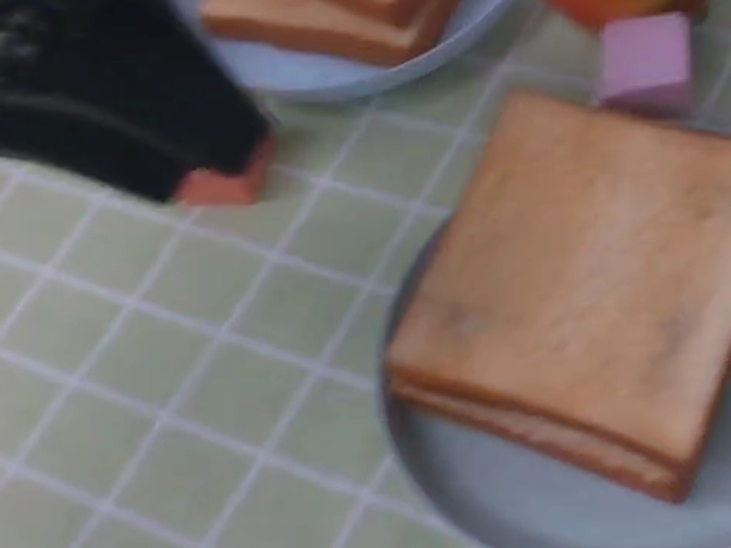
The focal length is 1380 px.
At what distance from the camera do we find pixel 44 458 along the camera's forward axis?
566 mm

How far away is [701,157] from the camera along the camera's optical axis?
47.9 centimetres

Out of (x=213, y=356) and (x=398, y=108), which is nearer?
(x=213, y=356)

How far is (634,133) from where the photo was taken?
0.49 metres

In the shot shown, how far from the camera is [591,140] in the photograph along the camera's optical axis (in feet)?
1.63

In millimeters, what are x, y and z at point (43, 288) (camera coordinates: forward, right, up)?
(618, -139, -6)

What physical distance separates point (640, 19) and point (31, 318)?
287 mm

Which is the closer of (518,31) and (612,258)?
(612,258)

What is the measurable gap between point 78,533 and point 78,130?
16.3cm

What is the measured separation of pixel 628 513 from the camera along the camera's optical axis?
47.2 centimetres

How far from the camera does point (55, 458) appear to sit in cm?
56.5

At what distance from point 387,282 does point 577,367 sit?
121 mm

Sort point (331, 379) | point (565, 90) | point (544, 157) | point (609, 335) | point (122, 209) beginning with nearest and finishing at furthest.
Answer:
point (609, 335), point (544, 157), point (331, 379), point (565, 90), point (122, 209)

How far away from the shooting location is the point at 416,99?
61.1 centimetres

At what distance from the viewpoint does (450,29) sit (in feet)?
2.03

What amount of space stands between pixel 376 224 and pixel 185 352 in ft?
0.31

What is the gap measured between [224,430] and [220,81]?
17.1cm

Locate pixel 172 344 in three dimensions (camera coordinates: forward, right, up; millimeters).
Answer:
(578, -78, -29)

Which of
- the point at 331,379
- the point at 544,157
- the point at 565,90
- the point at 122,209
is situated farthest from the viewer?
the point at 122,209

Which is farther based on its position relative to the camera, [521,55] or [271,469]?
[521,55]

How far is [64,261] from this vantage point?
62.4 cm

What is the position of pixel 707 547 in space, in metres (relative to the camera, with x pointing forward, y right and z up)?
(0.454, 0.115, -0.092)

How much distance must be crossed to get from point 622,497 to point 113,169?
0.685ft
